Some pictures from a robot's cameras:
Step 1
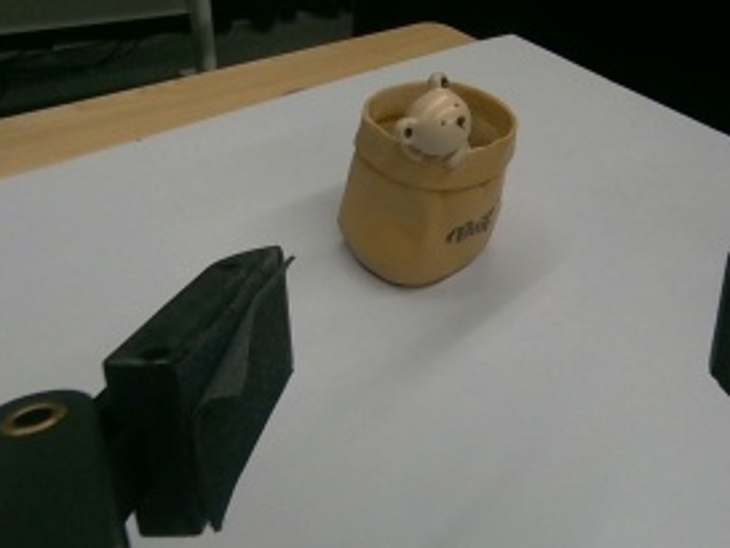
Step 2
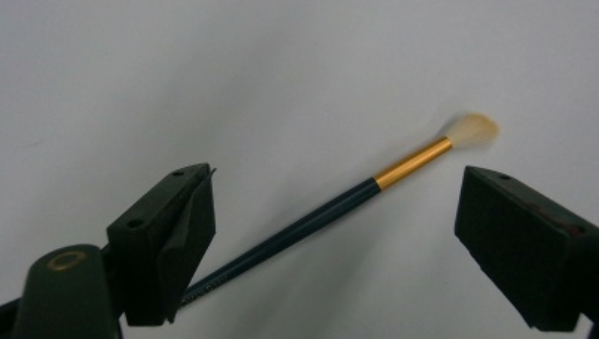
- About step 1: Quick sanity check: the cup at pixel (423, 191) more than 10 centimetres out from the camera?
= Yes
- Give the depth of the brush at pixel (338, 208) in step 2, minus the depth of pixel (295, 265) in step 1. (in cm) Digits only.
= -17.1
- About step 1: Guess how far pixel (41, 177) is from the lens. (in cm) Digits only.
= 34.1
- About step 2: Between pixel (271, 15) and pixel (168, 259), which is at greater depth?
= pixel (271, 15)
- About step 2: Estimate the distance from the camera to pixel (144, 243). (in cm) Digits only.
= 6.3
